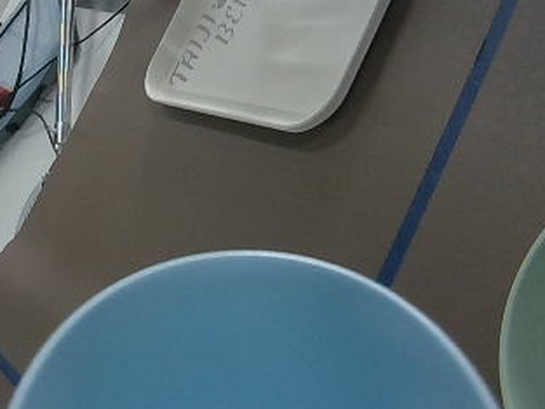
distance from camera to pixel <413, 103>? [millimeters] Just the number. 445
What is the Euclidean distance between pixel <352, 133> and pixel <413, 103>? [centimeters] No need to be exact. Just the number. 4
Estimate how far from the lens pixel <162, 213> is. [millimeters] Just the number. 550
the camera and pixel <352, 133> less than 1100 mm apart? yes
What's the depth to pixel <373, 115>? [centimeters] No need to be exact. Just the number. 46
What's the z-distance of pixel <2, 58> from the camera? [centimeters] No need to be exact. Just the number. 109
